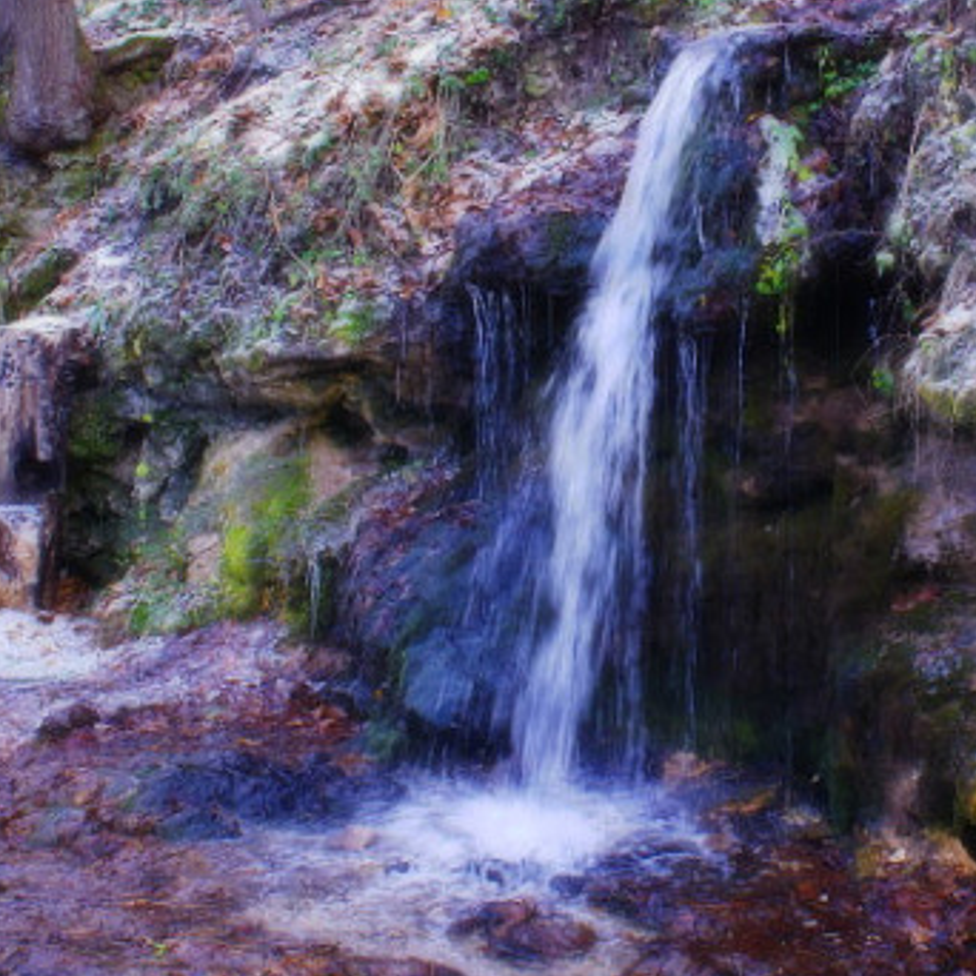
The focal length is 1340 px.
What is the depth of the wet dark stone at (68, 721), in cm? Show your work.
Edges: (36, 734), (98, 710)
True size ≈ 31.2 cm
Size in the image = √((98 - 36)² + (734 - 710)²) = 66 px
Depth = focal length · true size / size in the image = 1340 · 31.2 / 66 = 633.5 cm
